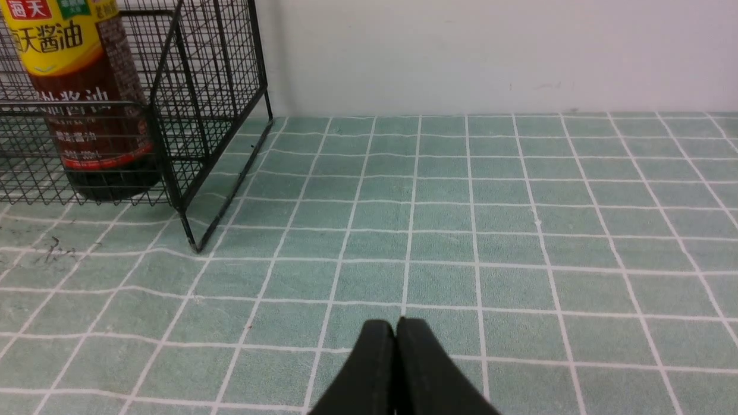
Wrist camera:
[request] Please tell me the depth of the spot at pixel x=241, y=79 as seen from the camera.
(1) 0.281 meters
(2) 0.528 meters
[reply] (2) 0.528 meters
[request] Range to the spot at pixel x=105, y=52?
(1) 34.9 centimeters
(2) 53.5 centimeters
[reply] (1) 34.9 centimeters
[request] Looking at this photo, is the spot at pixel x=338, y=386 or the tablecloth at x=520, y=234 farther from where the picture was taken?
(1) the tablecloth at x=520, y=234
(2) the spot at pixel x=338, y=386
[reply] (1) the tablecloth at x=520, y=234
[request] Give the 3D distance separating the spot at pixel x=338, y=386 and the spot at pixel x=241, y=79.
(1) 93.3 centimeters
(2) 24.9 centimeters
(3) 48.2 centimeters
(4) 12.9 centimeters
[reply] (3) 48.2 centimeters
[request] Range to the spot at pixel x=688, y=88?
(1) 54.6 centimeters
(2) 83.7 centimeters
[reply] (1) 54.6 centimeters
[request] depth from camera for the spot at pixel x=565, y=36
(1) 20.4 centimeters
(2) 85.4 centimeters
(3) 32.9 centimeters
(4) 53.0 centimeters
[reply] (4) 53.0 centimeters
